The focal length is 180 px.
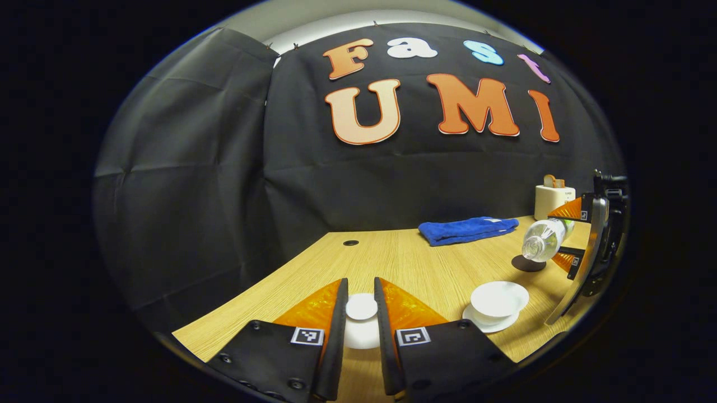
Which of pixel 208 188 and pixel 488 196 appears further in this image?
pixel 488 196

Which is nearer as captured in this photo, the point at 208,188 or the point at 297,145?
the point at 208,188

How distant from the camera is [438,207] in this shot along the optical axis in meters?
0.664

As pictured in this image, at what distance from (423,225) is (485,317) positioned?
0.505 meters

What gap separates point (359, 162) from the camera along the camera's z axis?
2.257 feet

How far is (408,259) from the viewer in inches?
18.06

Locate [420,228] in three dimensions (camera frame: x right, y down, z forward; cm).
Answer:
(23.2, 10.2, 64.0)

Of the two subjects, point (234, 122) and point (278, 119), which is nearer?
point (234, 122)

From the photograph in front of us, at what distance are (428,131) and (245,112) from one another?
0.746m

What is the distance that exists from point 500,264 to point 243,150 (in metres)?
0.918

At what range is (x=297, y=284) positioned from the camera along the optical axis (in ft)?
1.160

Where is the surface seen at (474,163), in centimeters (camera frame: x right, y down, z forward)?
(44.5, -18.2, 57.0)

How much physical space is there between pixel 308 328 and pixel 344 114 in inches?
30.40

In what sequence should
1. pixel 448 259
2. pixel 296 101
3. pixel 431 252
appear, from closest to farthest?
pixel 448 259 < pixel 431 252 < pixel 296 101

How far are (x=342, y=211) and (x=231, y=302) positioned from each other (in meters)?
0.583

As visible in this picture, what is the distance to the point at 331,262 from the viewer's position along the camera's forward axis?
19.05 inches

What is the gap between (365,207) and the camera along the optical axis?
0.731 meters

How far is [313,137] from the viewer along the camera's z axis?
27.56 inches

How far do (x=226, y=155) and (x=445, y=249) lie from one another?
0.805 m

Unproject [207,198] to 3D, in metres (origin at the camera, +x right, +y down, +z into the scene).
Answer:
(-0.471, -0.023, 0.410)

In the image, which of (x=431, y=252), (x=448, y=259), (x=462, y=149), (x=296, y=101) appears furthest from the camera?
(x=296, y=101)

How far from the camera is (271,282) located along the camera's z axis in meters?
0.355

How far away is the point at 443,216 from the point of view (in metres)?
0.668
